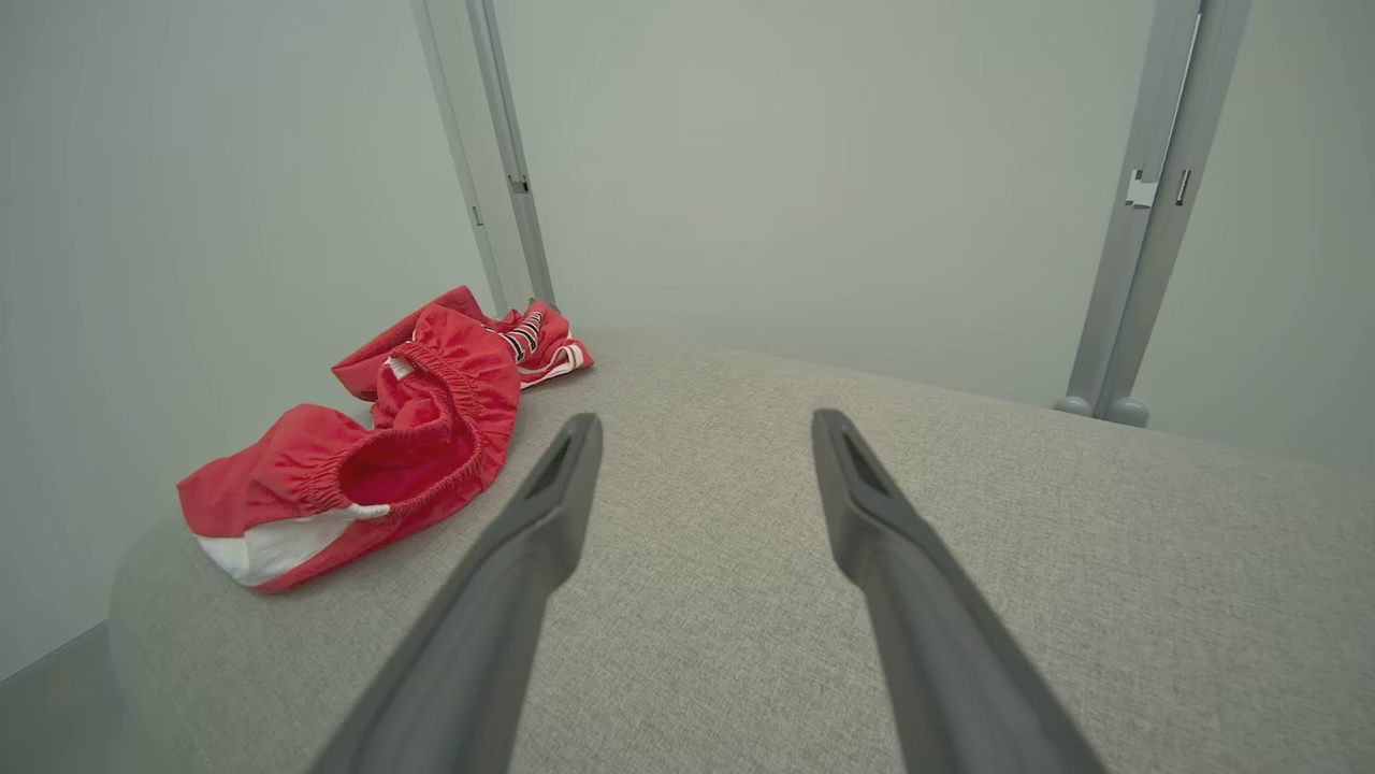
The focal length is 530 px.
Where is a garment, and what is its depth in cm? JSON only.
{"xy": [396, 431], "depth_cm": 30.5}
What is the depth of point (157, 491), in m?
0.665
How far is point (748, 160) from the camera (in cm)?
73.2
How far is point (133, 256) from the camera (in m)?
0.608
